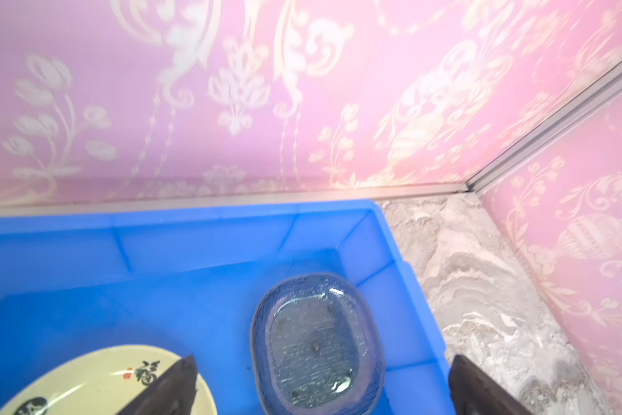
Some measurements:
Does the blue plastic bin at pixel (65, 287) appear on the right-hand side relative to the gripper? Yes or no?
No.
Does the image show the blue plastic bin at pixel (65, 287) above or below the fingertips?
Above.
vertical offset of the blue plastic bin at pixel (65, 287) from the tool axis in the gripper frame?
65mm down.
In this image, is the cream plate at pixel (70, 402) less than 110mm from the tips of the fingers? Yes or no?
No.
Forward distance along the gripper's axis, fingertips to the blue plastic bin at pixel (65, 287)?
119mm.
